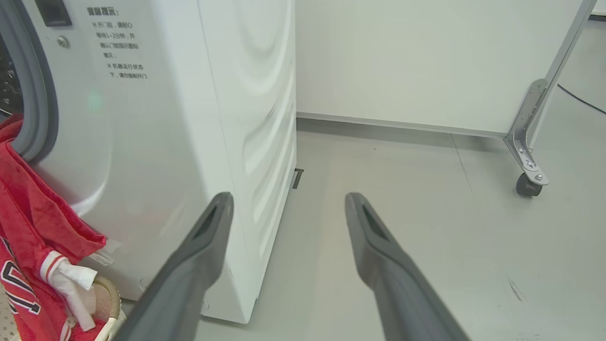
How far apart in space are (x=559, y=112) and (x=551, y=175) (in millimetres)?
471

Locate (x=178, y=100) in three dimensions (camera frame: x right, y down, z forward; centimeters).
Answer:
(-9.3, -5.2, 21.0)

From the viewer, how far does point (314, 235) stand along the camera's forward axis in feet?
2.12

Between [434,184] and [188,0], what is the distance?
74.5 cm

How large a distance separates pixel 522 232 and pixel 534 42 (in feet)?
1.42

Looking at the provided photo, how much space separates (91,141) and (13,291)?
23.1cm

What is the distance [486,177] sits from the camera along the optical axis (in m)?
0.82

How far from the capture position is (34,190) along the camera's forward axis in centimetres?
30.2

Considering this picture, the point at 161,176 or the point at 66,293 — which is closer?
the point at 161,176

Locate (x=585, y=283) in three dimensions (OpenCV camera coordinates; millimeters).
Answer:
(538, 215, 556)

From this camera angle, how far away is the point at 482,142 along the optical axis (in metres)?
0.96

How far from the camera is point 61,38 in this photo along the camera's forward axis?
0.21m

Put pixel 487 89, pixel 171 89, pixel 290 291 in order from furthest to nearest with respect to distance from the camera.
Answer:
pixel 487 89
pixel 290 291
pixel 171 89

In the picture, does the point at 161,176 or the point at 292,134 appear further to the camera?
the point at 292,134

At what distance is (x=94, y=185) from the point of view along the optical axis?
29.8cm

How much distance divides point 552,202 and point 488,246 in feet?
0.85

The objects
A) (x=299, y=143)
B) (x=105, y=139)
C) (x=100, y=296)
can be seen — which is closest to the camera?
(x=105, y=139)

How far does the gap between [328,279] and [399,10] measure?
2.062 ft

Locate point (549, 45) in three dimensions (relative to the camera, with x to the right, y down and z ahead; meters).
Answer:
(0.559, -0.283, 0.709)

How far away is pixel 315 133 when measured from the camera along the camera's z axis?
40.00 inches

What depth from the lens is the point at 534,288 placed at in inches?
21.64

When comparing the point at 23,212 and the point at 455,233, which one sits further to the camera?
the point at 455,233

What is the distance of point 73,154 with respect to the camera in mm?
284
